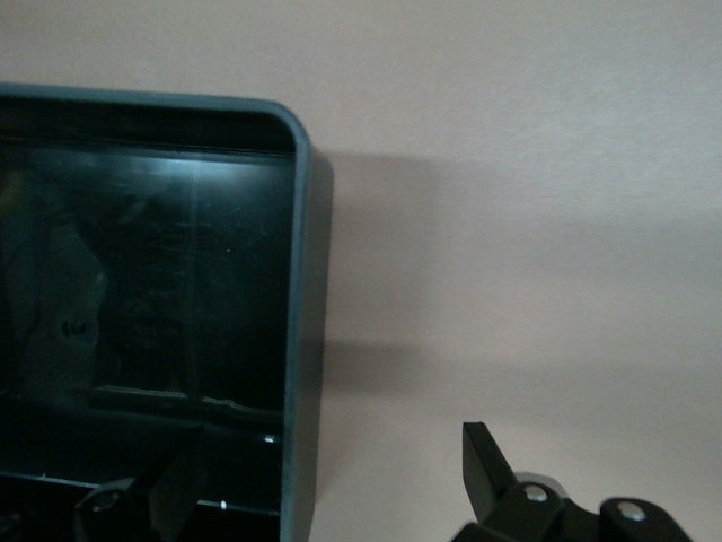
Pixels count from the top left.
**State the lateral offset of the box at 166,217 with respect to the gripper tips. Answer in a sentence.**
To line the gripper up with the box at 166,217, it needs to move 9.6 cm left.

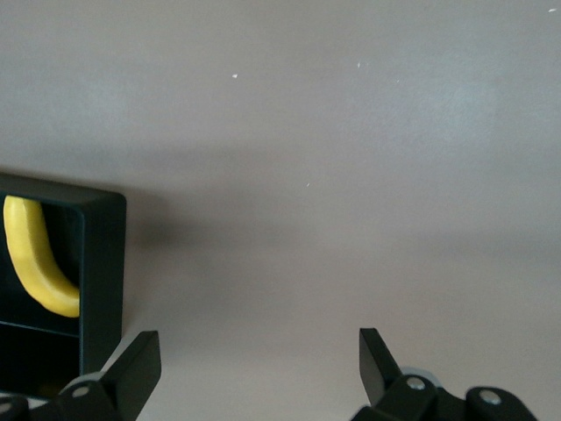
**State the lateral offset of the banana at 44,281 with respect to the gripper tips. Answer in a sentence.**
To line the gripper up with the banana at 44,281, it needs to move 28.4 cm left.

